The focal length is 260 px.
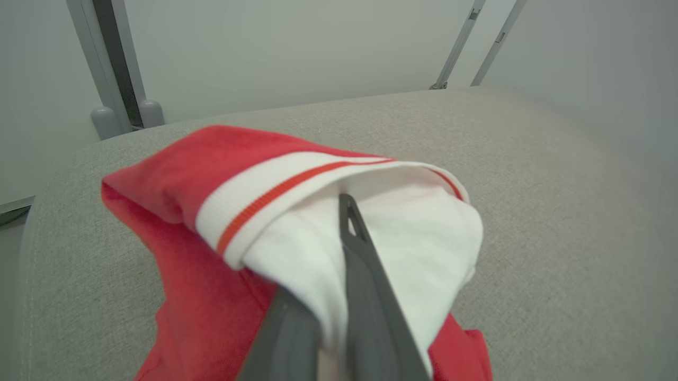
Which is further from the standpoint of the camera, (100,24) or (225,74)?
(225,74)

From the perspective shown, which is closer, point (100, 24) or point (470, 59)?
point (100, 24)

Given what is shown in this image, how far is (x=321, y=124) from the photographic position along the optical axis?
0.347 meters

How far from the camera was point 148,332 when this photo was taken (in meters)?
0.143

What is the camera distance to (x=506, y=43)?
918 mm

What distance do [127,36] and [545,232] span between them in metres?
0.679

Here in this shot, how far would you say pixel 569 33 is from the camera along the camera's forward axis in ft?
2.453

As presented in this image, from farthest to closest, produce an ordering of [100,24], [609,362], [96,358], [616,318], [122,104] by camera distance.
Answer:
1. [122,104]
2. [100,24]
3. [616,318]
4. [609,362]
5. [96,358]

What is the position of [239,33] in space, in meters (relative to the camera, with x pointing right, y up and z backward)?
(-0.207, 0.327, -0.535)

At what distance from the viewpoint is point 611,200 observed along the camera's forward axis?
14.29 inches

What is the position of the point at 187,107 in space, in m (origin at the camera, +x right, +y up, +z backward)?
(-0.338, 0.184, -0.577)

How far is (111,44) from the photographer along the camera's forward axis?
0.423m

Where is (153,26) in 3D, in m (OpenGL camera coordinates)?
(-0.325, 0.288, -0.442)

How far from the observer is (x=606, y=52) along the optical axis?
683mm

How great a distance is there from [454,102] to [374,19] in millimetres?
389

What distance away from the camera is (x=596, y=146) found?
512 millimetres

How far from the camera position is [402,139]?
34.1 centimetres

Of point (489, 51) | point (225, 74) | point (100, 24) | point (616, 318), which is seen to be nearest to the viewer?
point (616, 318)

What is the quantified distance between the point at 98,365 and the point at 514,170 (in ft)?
1.422

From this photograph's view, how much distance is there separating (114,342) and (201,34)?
0.546 metres

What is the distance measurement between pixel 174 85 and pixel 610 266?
29.32 inches

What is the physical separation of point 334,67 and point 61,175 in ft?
2.178

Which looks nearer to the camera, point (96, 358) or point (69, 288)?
point (96, 358)
